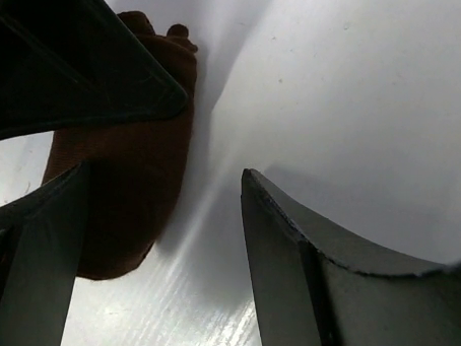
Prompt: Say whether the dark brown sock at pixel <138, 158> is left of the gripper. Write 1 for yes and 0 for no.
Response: 1

